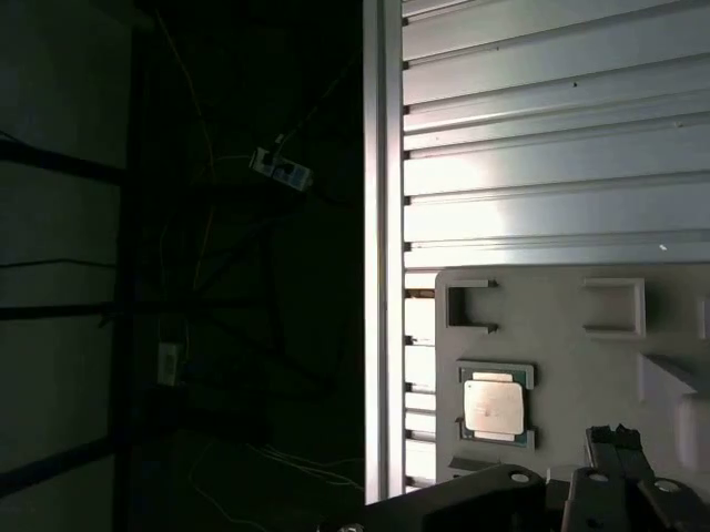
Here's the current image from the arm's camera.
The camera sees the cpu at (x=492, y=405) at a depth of 32 cm.
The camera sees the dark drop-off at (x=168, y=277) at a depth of 161 cm.
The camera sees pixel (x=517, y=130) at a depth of 33 cm.
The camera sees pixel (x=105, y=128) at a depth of 164 cm.
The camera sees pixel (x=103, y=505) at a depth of 164 cm.
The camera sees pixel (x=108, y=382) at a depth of 168 cm.
